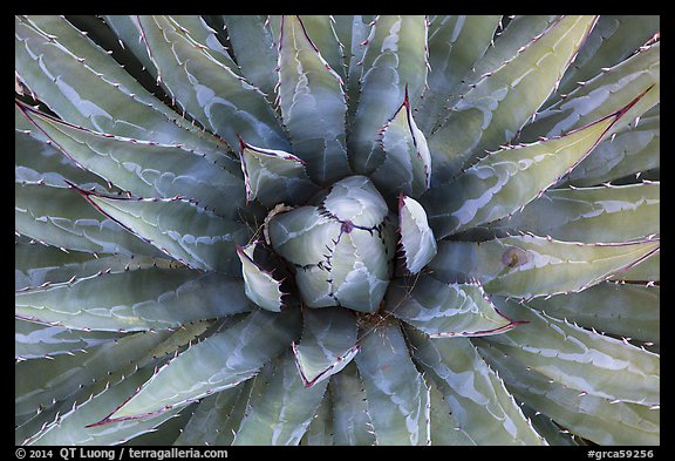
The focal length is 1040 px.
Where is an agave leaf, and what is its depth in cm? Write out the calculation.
Pixel: (133, 300)
Opposite edges: (15, 305), (243, 293)
Apparent span = sqrt((243 - 15)**2 + (305 - 293)**2) = 228 px
Physical span ~ 16.6 cm
Depth = focal length * physical span / apparent span = 1040 * 16.6 / 228 = 75.7 cm
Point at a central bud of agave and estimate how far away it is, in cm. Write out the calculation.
Pixel: (339, 245)
Opposite edges: (336, 182), (341, 305)
Apparent span = sqrt((341 - 336)**2 + (305 - 182)**2) = 123 px
Physical span ~ 8.6 cm
Depth = focal length * physical span / apparent span = 1040 * 8.6 / 123 = 72.7 cm
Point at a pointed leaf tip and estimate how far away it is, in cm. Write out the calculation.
Pixel: (415, 235)
Opposite edges: (402, 194), (421, 269)
Apparent span = sqrt((421 - 402)**2 + (269 - 194)**2) = 77 px
Physical span ~ 5.2 cm
Depth = focal length * physical span / apparent span = 1040 * 5.2 / 77 = 70.2 cm
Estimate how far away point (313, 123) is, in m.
0.75
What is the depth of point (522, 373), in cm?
81.3
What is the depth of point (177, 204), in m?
0.73
